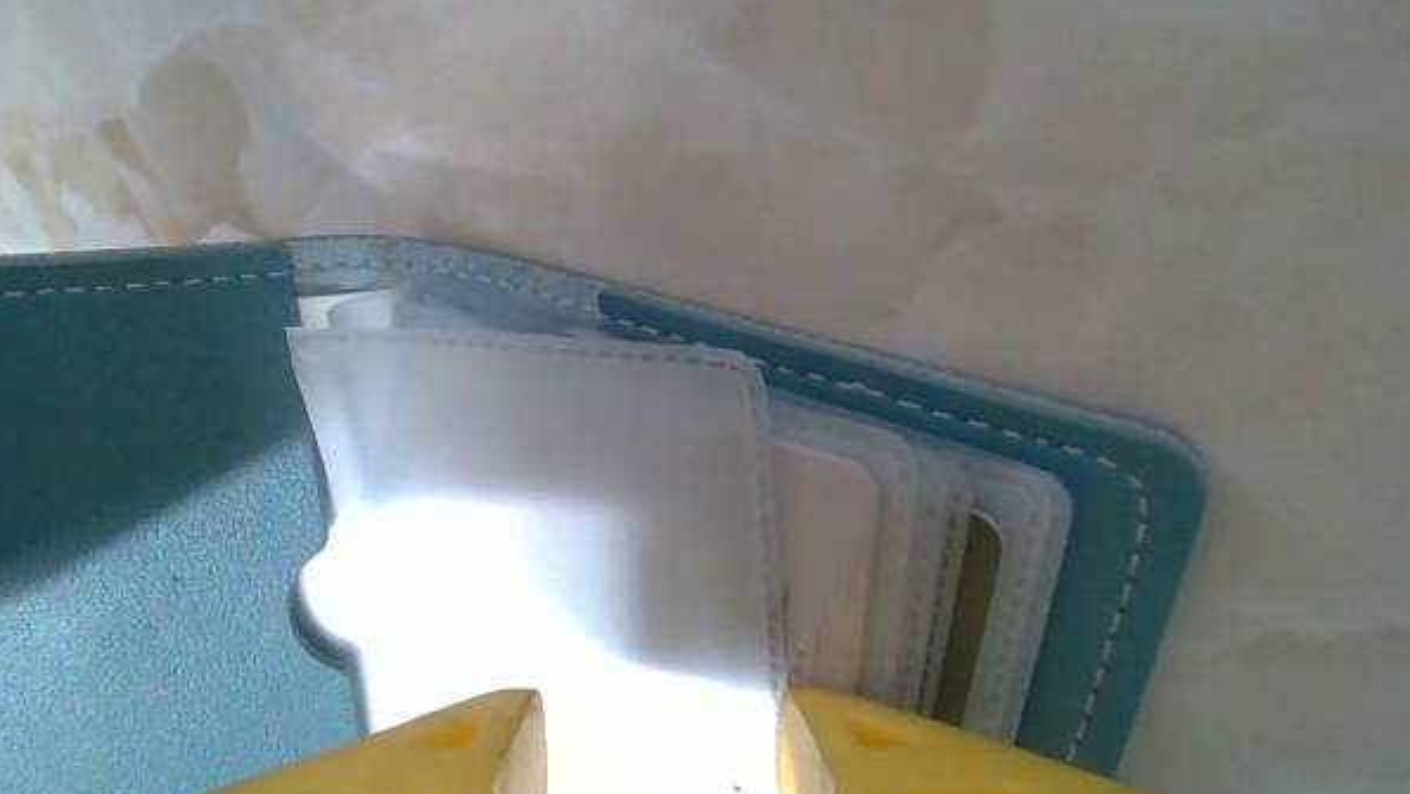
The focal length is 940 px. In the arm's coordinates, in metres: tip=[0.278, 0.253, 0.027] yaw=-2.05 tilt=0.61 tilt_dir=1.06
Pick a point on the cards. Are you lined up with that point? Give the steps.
Cards: pixel (832, 560)
Where the gripper would land if lowered vertically: (699, 697)
Gap right in the image ≈ 0.013 m
Gap up in the image ≈ 0.023 m
Image right, in the arm's axes = (cos(yaw), sin(yaw)) = (cos(-2.05), sin(-2.05)) = (-0.461, -0.887)
Image up, in the arm's axes = (-sin(yaw), cos(yaw)) = (0.887, -0.461)
Move = gap right × image right + gap up × image up = 0.013 × (-0.461, -0.887) + 0.023 × (0.887, -0.461) = (0.014, -0.022) m
New position = tip + move = (0.278, 0.253) + (0.014, -0.022) = (0.292, 0.231) m
Length of the move = √(0.014² + (-0.022)²) = 0.026 m
Lined up (within 0.02 m)? 0.026 ≥ 0.02, so no
